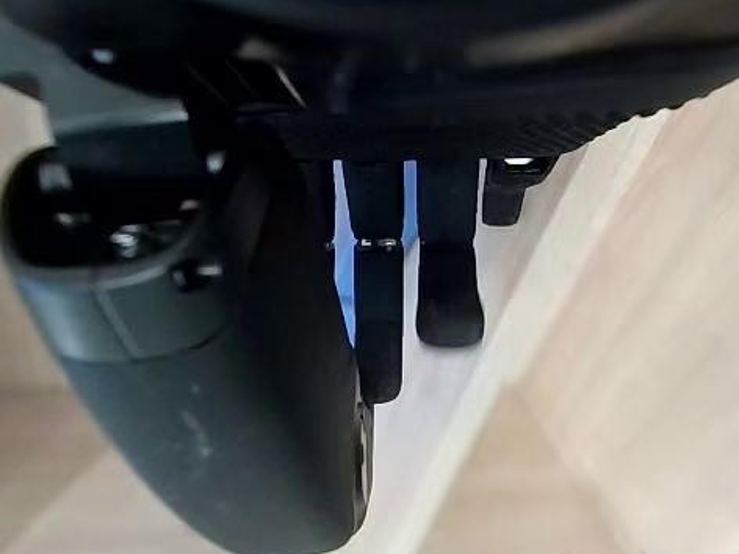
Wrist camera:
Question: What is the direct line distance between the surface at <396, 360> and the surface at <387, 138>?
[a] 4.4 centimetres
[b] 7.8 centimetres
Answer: [b]

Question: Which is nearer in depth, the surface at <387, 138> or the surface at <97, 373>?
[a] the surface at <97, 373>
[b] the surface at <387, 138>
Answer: [a]

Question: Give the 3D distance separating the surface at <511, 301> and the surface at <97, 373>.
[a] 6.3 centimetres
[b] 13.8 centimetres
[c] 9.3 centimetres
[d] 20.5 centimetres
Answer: [b]

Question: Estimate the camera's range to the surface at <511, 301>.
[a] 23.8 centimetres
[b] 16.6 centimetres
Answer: [b]

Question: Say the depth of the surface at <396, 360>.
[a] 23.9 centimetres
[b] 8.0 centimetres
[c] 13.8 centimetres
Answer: [c]

